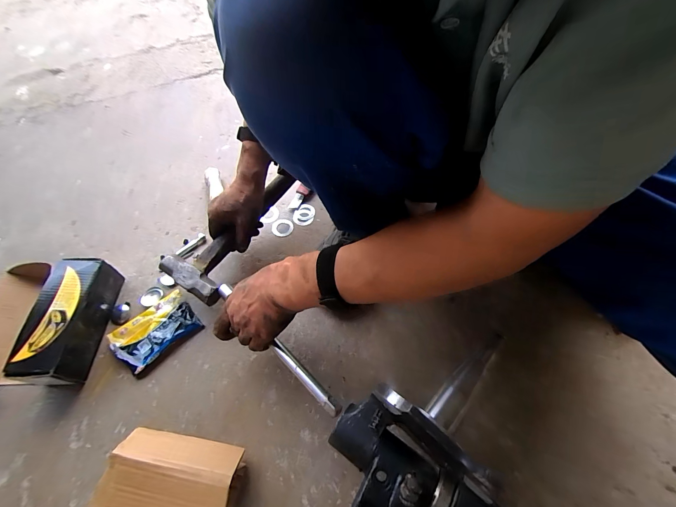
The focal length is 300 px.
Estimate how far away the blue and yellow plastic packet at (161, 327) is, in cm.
47.3
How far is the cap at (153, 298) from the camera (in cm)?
50.7
